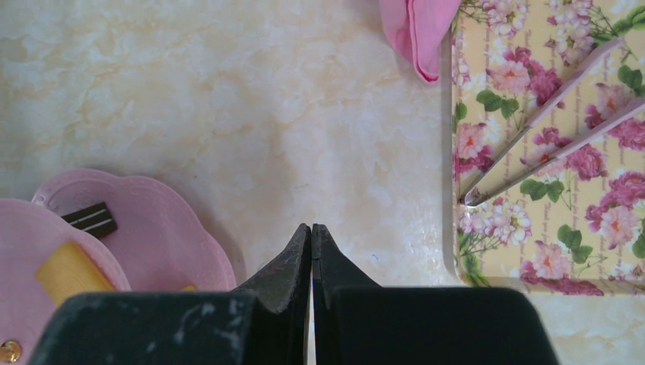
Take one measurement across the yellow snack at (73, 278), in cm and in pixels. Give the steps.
Actual span ≈ 3.5 cm
Edges: (50, 296), (93, 263)
Span in the image = √((93 - 50)² + (296 - 263)²) = 54 px
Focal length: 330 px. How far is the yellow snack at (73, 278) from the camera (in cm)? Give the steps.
Distance = focal length · actual span / span in the image = 330 · 3.5 / 54 = 21.4 cm
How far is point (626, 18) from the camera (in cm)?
28.9
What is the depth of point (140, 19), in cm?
32.6
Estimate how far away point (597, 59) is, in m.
0.26
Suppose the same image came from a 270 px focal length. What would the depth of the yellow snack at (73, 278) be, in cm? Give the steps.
Distance = focal length · actual span / span in the image = 270 · 3.5 / 54 = 17.5 cm
